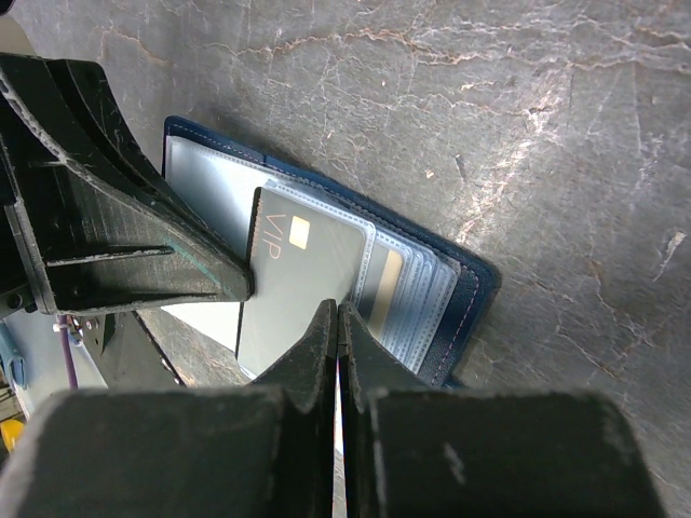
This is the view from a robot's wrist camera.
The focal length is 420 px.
The range from the camera to point 676,178 is 94 millimetres.
Of point 145,82 and point 634,36, nearest the camera position is point 634,36.
The estimated depth of point 135,175 from the camera is 176 millimetres.
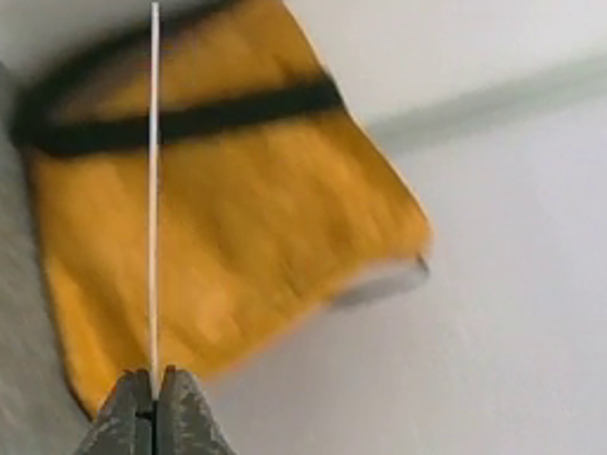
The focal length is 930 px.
The range from the camera to point 202,105 is 681 millimetres.
Of point 280,112 and point 250,373, nearest the camera position is point 280,112.
The estimated depth of point 492,36 from the camera is 940 millimetres.
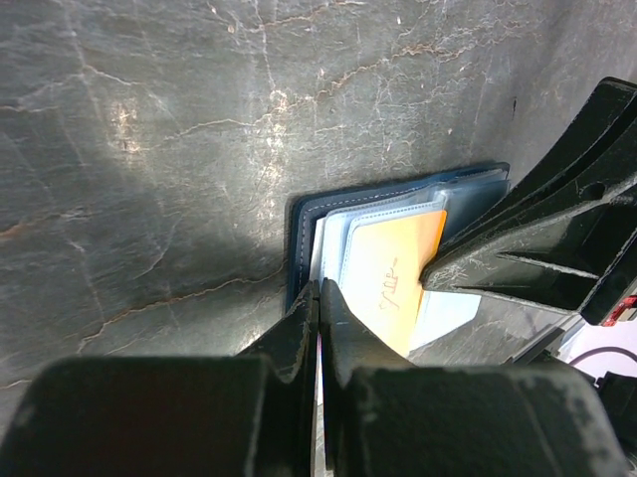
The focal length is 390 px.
The range from the camera to point 482,46 is 178 millimetres.
Of point 36,270 and point 460,66, nearest the camera position is point 36,270.
The estimated depth of point 376,183 from the camera is 160 millimetres.
